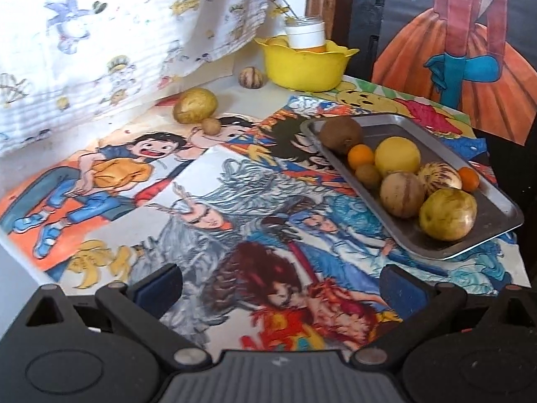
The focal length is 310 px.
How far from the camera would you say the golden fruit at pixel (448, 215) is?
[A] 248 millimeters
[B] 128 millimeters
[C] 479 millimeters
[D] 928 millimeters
[A]
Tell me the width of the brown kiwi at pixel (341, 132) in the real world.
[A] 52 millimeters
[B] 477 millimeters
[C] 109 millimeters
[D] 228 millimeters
[A]
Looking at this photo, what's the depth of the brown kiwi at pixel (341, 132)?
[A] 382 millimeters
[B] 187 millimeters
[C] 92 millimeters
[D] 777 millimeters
[A]
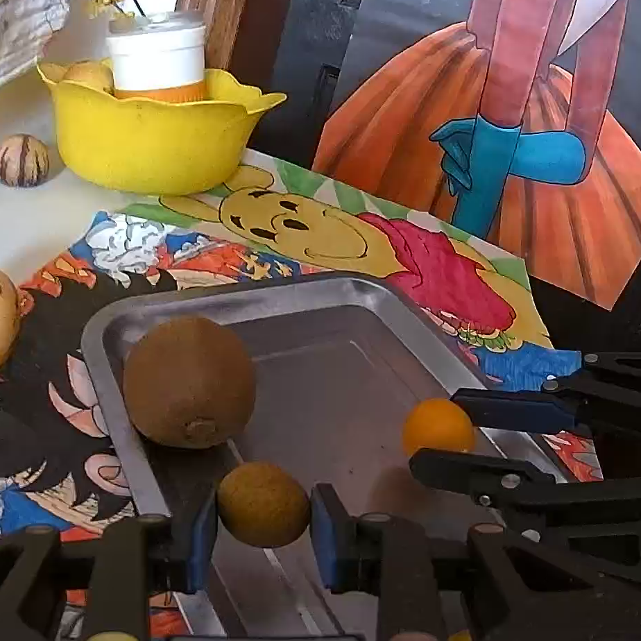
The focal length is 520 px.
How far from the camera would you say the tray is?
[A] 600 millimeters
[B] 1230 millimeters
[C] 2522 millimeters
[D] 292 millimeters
[D]
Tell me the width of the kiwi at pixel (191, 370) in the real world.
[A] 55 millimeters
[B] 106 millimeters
[A]
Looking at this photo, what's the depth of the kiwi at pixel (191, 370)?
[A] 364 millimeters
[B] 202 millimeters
[B]
